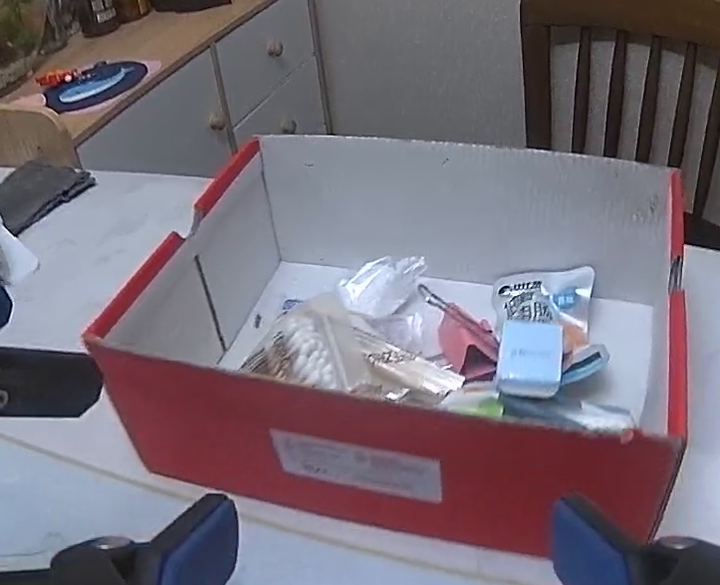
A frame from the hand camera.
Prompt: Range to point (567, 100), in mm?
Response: The camera is 1136 millimetres from point (567, 100).

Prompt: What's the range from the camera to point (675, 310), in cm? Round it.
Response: Roughly 32 centimetres.

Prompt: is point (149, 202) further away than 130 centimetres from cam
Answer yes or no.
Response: No.

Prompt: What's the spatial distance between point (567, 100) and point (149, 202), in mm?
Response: approx 740 millimetres

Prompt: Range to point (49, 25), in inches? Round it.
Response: I'd estimate 39 inches.

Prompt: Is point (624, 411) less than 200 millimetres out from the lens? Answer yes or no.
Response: No.

